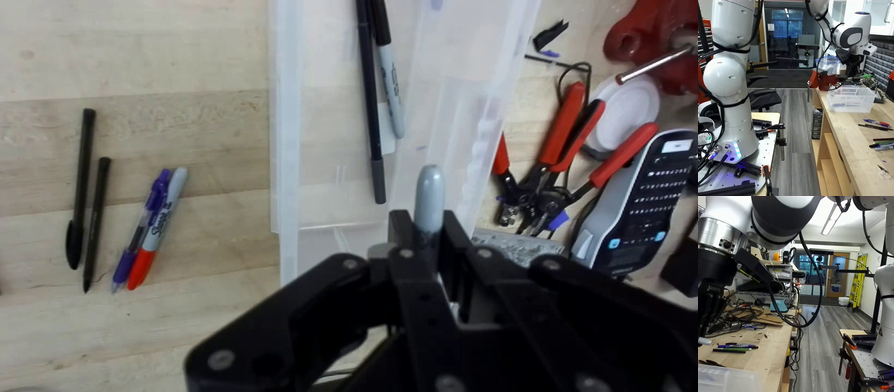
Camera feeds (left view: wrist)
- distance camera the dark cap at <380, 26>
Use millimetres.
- I'd say 312 mm.
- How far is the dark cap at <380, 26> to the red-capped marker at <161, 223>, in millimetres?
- Somewhere around 249 mm.
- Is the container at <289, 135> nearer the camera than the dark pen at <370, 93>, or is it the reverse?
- The container sits closer.
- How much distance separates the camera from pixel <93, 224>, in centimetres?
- About 34.0 cm.
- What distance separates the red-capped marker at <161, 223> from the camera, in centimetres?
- 35.0 cm.
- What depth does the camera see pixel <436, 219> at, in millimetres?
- Roughly 160 mm.
